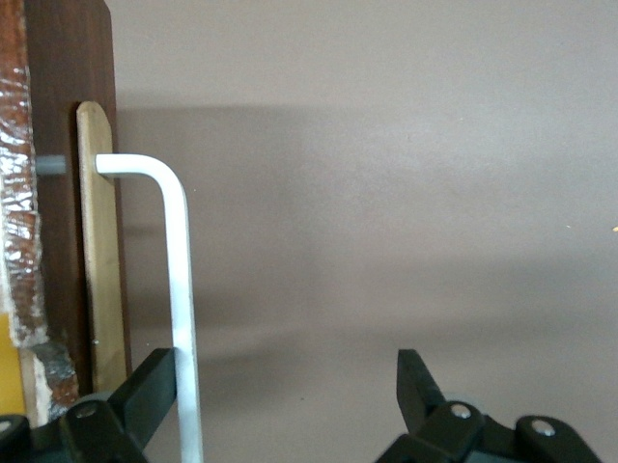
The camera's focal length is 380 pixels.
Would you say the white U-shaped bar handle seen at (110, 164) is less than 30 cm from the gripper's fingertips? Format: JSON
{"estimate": true}

